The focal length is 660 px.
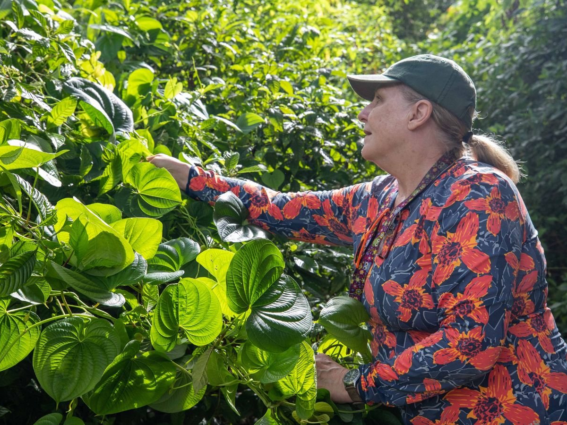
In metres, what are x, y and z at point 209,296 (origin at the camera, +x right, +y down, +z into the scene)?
(-0.13, 0.15, 1.13)

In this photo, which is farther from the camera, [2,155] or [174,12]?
[174,12]

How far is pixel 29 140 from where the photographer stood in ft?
4.87

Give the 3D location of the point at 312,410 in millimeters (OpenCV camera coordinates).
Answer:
(56, 385, 1282)

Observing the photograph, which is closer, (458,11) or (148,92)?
(148,92)

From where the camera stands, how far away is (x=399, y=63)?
191cm

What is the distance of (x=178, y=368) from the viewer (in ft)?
4.04

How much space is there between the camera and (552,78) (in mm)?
4396

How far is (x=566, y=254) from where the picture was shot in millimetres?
4538

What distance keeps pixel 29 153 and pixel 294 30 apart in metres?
2.13

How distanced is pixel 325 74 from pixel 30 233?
195 centimetres

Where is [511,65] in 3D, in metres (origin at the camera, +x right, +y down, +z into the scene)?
(1.64, -1.06, 4.79)

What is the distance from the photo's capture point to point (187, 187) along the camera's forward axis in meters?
1.87

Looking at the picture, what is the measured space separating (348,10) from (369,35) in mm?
485

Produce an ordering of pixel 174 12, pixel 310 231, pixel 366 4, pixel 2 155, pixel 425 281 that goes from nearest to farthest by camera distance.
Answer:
pixel 2 155 < pixel 425 281 < pixel 310 231 < pixel 174 12 < pixel 366 4

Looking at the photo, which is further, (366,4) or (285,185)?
(366,4)

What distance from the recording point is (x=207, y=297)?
1134mm

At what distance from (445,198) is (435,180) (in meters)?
0.10

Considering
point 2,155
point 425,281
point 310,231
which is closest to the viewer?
point 2,155

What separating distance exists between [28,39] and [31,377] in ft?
2.92

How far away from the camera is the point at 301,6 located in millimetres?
3989

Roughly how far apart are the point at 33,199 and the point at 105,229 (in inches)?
5.9

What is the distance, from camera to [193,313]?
1136 millimetres
